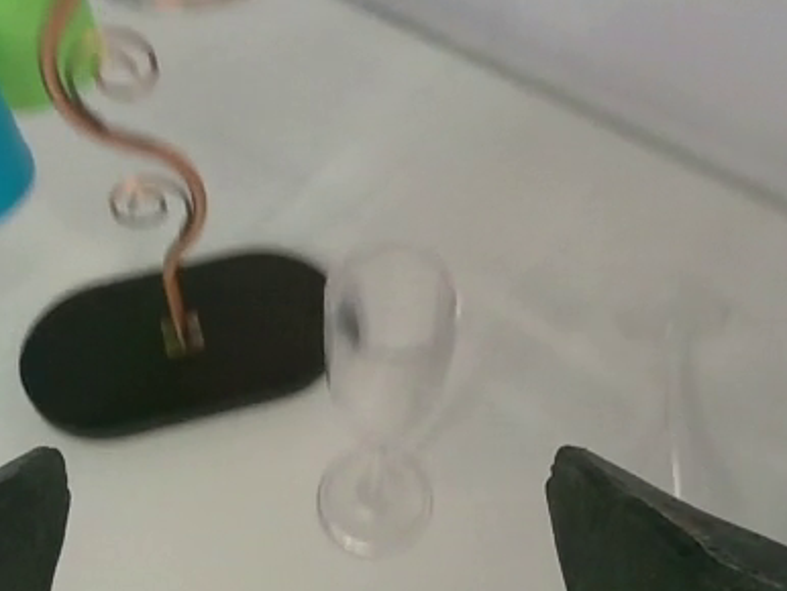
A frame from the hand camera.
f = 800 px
Q: Can you tell me the distance from the gripper's fingers to the coppery twisted stem @ (68, 100) (millimetres)?
A: 280 mm
